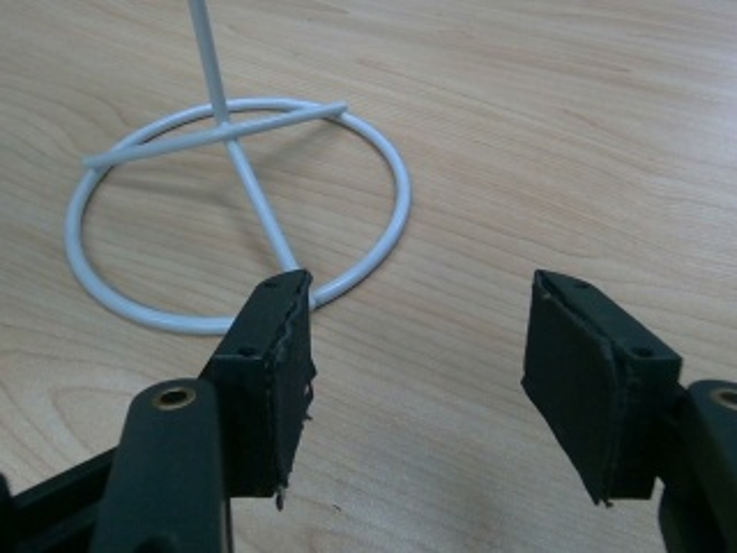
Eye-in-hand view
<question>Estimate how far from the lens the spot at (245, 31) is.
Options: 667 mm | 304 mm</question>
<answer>304 mm</answer>
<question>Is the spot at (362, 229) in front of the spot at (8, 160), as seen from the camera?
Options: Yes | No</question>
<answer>Yes</answer>
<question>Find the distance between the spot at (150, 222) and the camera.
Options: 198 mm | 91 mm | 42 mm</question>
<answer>198 mm</answer>
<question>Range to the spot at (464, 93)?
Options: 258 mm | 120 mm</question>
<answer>258 mm</answer>
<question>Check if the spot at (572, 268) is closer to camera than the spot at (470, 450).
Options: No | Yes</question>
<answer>No</answer>
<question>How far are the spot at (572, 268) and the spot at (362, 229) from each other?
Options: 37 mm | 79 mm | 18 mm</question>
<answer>79 mm</answer>
